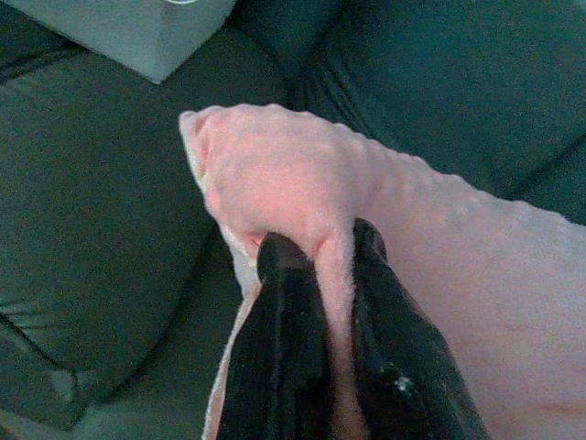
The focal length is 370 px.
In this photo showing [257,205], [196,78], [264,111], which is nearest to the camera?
[257,205]

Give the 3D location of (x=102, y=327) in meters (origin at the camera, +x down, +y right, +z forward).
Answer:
(0.083, -0.149, 0.284)

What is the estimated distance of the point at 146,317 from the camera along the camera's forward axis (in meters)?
0.326

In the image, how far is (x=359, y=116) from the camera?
677 millimetres

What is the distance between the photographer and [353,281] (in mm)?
70

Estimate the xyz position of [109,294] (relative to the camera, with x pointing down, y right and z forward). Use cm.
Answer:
(5.8, -14.4, 28.7)

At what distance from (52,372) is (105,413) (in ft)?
0.358

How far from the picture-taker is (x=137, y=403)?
1.166 ft

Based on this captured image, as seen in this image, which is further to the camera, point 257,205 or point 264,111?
point 264,111

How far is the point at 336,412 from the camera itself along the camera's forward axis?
6.3cm

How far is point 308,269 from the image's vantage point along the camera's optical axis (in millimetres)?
72

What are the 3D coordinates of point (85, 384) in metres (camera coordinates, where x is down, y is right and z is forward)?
(0.131, -0.167, 0.294)

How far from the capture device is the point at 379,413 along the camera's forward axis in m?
0.058

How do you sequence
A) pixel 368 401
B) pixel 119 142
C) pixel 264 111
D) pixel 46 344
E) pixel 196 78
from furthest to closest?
pixel 196 78 → pixel 119 142 → pixel 46 344 → pixel 264 111 → pixel 368 401

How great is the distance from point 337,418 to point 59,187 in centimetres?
28.7

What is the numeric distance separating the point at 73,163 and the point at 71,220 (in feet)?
0.156

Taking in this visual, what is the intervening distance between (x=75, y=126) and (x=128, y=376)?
0.229 metres

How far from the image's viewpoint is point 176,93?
41.7 cm

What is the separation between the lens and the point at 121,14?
34.5 cm

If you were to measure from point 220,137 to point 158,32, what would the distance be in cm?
27.5

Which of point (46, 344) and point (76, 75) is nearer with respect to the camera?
point (46, 344)

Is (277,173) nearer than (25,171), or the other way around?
(277,173)
